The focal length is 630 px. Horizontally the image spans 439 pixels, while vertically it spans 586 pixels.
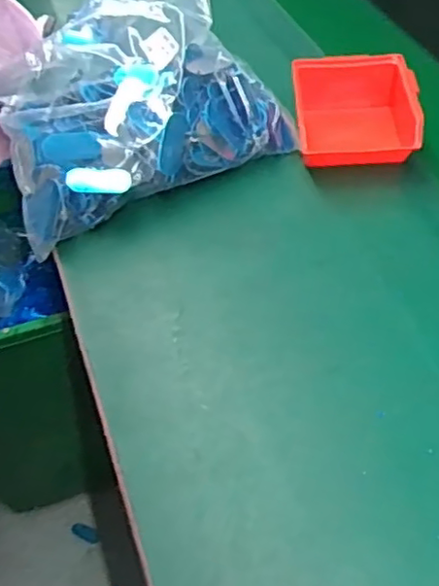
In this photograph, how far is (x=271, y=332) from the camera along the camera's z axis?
1.738ft

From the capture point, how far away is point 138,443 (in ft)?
1.590

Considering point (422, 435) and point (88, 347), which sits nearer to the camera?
point (422, 435)

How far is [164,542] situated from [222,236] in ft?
0.955

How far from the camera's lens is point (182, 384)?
514 millimetres

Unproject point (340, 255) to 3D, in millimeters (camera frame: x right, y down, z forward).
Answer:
(113, -35, 573)

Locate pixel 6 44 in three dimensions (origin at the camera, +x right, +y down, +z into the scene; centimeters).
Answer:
(-24.4, -28.7, 73.4)

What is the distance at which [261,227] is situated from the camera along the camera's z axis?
0.614 meters

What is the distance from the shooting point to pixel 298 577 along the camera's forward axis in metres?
0.409

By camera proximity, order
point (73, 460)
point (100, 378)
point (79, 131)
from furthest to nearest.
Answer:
point (73, 460) → point (79, 131) → point (100, 378)

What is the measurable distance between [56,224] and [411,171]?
1.183 feet

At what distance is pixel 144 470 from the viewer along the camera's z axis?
47.0cm

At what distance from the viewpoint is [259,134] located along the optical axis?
0.643 meters

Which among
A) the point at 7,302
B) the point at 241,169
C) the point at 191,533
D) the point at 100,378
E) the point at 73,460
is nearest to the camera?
the point at 191,533

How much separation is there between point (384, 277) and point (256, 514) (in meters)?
0.235

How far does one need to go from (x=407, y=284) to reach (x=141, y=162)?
27.4 cm

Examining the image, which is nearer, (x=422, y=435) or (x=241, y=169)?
(x=422, y=435)

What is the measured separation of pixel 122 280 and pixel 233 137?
0.185 meters

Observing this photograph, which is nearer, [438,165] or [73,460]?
[438,165]

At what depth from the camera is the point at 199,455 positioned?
0.472 metres

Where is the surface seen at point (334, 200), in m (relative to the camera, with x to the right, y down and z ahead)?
(0.117, -0.094, 0.624)

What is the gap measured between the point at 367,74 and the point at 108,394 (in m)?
0.431

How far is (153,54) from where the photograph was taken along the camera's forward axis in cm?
61.3
